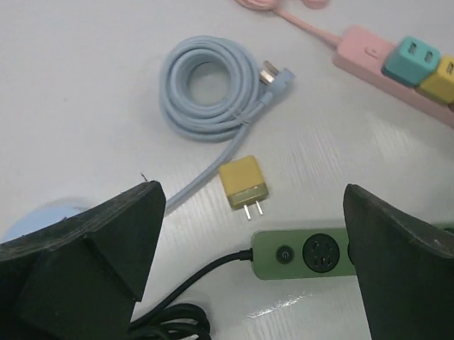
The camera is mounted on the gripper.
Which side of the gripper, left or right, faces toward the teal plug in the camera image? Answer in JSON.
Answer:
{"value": "right"}
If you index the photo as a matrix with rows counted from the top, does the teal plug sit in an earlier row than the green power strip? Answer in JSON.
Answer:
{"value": "yes"}
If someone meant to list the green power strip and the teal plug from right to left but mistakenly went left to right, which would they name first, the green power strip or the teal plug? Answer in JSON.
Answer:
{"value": "the green power strip"}
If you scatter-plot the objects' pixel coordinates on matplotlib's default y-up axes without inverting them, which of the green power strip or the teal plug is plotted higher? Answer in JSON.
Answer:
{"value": "the green power strip"}
